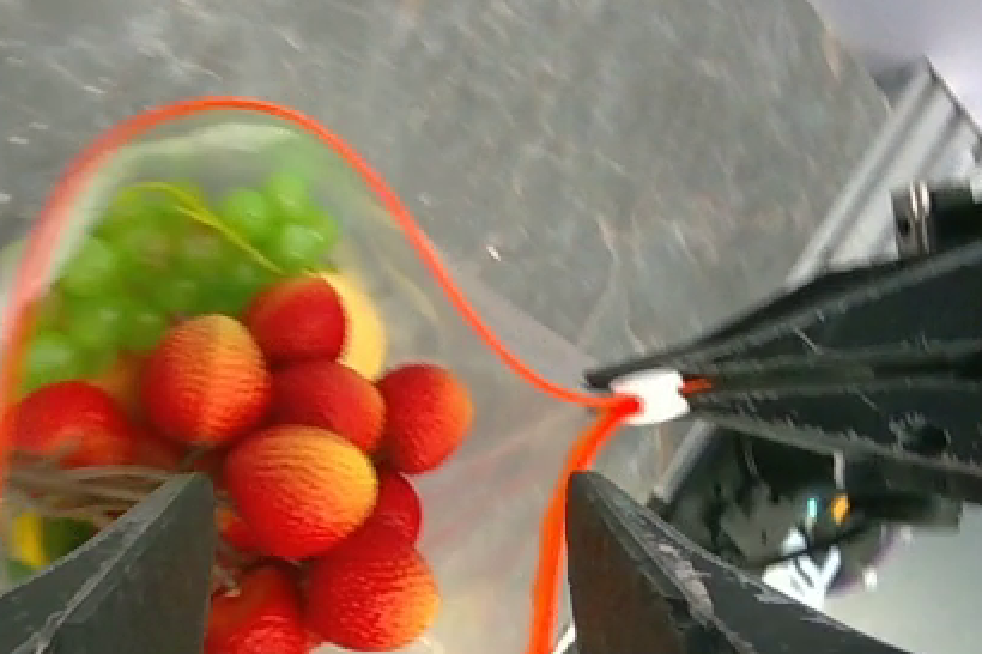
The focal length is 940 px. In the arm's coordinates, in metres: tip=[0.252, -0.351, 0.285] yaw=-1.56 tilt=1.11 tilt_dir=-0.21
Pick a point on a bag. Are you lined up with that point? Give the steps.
Bag: at (271, 202)
Spot straight below the gripper: (142, 517)
Gap right in the picture ≈ 0.022 m
Gap up in the picture ≈ 0.102 m
Picture right, in the arm's axes = (cos(yaw), sin(yaw)) = (cos(-1.56), sin(-1.56)) = (0.011, -1.000)
Picture up, in the arm's axes = (-sin(yaw), cos(yaw)) = (1.000, 0.011)
Move = gap right × picture right + gap up × picture up = 0.022 × (0.011, -1.000) + 0.102 × (1.000, 0.011) = (0.102, -0.021) m
Target = tip + move = (0.252, -0.351) + (0.102, -0.021) = (0.354, -0.372) m
Distance to move = √(0.102² + (-0.021)²) = 0.104 m
Lined up (within 0.02 m)? 0.104 ≥ 0.02, so no
